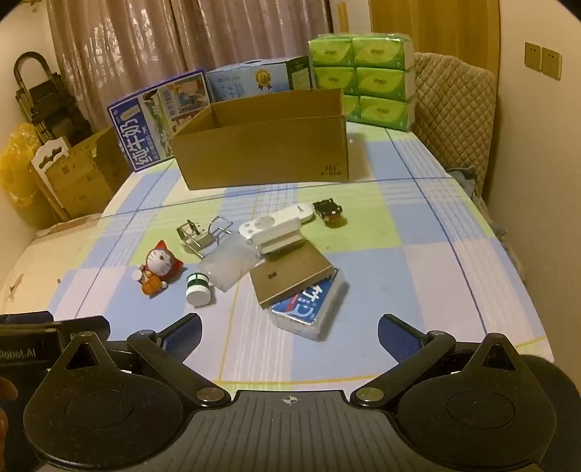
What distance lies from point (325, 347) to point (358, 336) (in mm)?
37

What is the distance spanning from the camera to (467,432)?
38mm

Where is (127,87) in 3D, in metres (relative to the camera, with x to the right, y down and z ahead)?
(-1.063, -1.068, 1.299)

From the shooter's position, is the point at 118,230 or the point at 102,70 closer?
the point at 118,230

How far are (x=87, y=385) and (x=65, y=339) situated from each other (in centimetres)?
10.4

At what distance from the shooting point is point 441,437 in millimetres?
38

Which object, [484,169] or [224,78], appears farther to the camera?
[484,169]

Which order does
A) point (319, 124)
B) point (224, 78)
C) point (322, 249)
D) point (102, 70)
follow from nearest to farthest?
point (322, 249) < point (319, 124) < point (224, 78) < point (102, 70)

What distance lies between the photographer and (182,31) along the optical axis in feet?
3.45

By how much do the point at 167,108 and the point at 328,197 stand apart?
19.44 inches

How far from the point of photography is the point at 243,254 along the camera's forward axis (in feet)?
1.24

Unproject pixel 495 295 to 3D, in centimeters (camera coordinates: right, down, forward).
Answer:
(25.3, 5.5, 26.1)

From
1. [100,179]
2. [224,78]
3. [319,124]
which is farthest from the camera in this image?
[100,179]

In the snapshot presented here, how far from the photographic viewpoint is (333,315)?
29.3 cm

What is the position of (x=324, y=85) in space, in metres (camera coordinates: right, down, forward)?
(0.093, -0.449, 0.635)

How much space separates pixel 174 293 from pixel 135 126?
52.1cm

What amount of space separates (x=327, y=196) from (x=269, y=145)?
0.13 meters

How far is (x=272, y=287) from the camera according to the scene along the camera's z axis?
293mm

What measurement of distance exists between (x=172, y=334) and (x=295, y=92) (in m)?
0.60

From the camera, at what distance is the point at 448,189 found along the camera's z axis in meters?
0.42

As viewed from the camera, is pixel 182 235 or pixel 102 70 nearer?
pixel 182 235

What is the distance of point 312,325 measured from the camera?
0.26 meters

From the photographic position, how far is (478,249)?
316 mm
